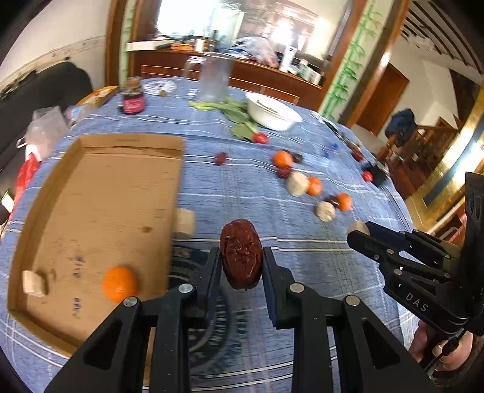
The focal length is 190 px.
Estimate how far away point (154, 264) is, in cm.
17.7
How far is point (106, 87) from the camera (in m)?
0.85
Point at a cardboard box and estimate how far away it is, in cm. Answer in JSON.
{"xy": [103, 210], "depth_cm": 19.3}
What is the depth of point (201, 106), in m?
0.42
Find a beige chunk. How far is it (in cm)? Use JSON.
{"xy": [184, 229], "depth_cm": 19.2}
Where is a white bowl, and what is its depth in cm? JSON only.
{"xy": [269, 112], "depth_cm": 37.6}
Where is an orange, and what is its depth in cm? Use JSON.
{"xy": [120, 283], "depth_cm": 12.9}
